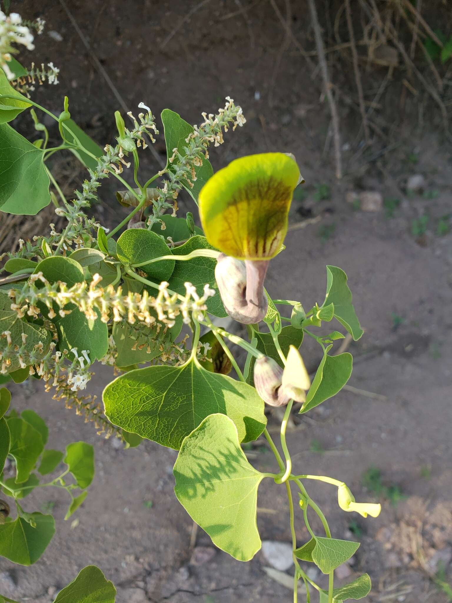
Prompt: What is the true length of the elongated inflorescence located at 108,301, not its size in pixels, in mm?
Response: Around 59mm

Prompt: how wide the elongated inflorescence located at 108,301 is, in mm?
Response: Around 11mm

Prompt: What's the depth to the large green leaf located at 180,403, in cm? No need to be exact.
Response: Around 22cm

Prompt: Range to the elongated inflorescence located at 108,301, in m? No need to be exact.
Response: Around 0.17m

